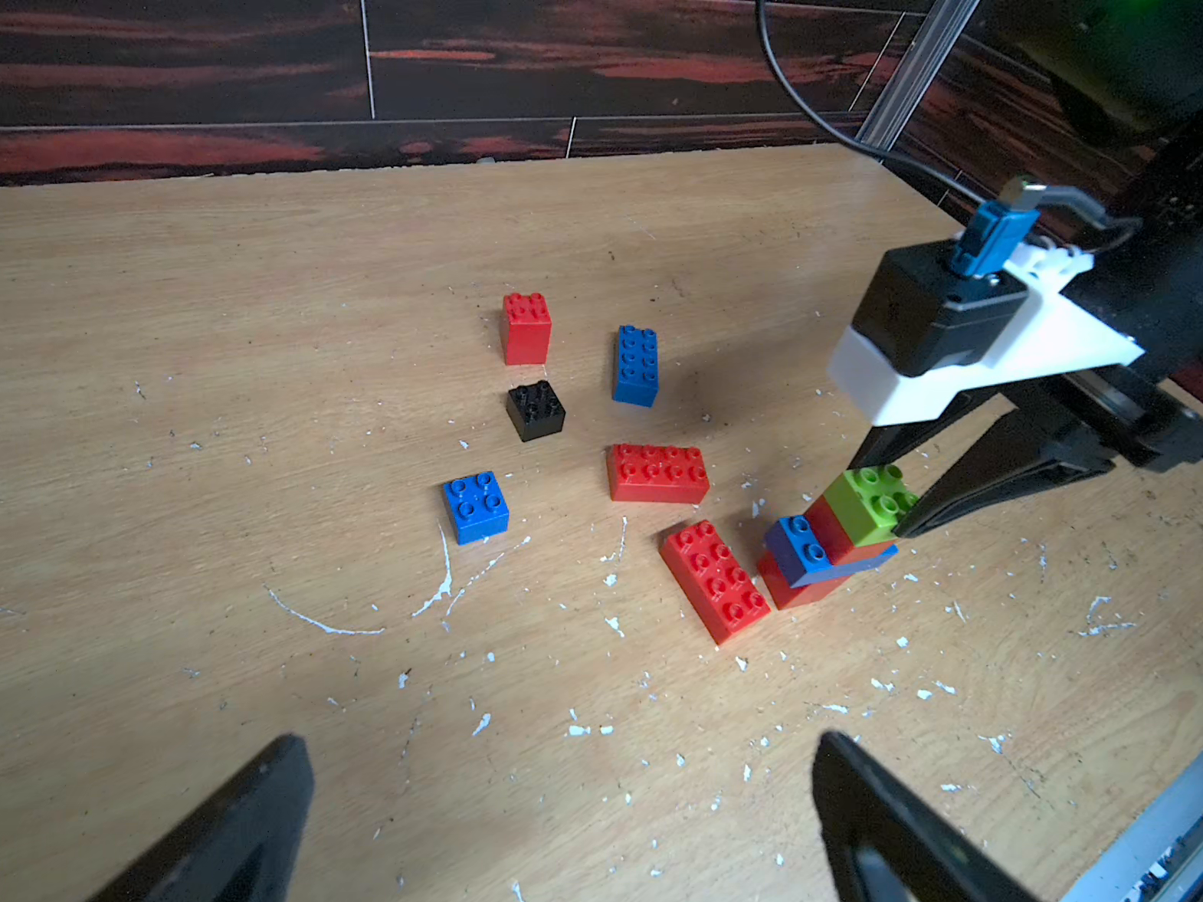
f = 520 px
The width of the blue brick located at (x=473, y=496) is 3 centimetres.
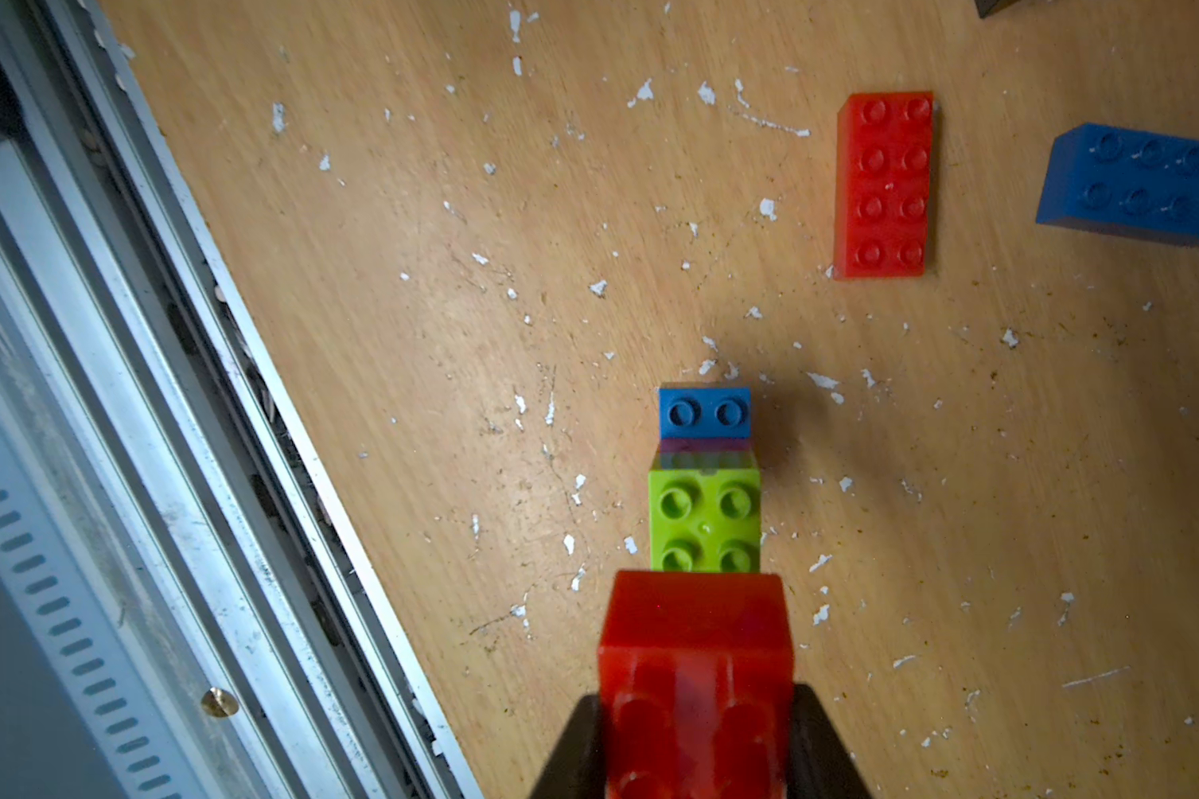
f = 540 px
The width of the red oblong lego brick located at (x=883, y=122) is 3 centimetres.
